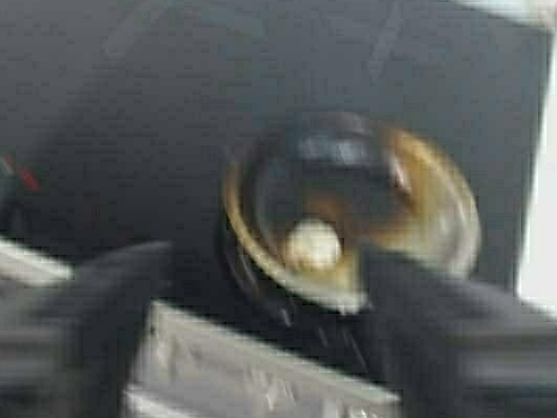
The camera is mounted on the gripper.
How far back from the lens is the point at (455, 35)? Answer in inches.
27.9in.
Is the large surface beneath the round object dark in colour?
Yes, it's dark.
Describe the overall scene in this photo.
A blurry view looks down on a dark surface holding a round, shiny dish-like object with black, amber and whitish tones and a small pale round item in it. Two dark, blurred gripper fingers reach in from the lower left and lower right. A light-coloured strip runs diagonally across the bottom, and a bright area shows along the right edge.
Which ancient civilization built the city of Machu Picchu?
Machu Picchu was built by the Inca civilization.
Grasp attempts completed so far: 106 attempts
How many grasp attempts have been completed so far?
So far, 106 grasp attempts have been completed.
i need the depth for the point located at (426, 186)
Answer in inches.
21.9in.
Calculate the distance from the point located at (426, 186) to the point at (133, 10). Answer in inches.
Estimated: 12.2in.
